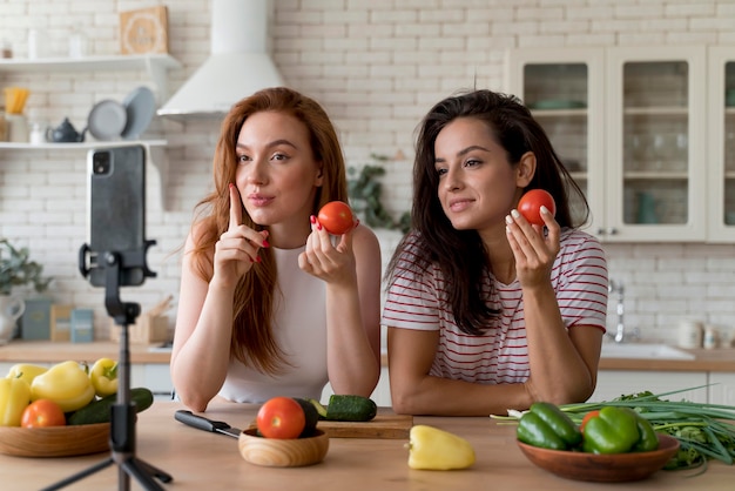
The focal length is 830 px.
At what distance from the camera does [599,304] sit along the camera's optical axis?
86.7 inches

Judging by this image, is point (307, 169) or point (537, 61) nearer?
point (307, 169)

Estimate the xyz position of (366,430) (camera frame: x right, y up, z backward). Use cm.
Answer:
(0, -38, -173)

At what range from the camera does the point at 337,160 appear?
2.40 meters

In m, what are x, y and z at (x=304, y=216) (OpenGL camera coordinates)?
(-0.18, 0.08, -2.44)

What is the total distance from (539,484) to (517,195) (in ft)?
3.65

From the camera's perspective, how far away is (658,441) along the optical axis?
4.63ft

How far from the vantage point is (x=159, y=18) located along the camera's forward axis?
4555 mm

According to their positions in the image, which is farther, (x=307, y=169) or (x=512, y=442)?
(x=307, y=169)

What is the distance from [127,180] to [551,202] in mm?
1110

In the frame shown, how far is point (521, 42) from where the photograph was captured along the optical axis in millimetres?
4535

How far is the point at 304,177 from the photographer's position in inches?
90.0

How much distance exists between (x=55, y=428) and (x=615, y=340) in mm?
3465

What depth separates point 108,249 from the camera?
1226 millimetres

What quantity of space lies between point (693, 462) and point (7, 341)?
3665 millimetres

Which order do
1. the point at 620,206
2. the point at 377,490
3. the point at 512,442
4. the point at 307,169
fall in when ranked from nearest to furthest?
the point at 377,490, the point at 512,442, the point at 307,169, the point at 620,206

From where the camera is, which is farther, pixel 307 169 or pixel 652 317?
pixel 652 317

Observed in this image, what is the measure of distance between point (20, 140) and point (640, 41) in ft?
11.1

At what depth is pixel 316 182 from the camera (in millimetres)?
2389

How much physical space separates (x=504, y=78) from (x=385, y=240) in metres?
1.09

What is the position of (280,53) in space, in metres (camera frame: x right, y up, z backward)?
(-0.49, 1.07, -4.64)

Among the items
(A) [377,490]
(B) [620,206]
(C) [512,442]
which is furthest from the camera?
(B) [620,206]

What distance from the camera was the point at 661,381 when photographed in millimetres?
3818
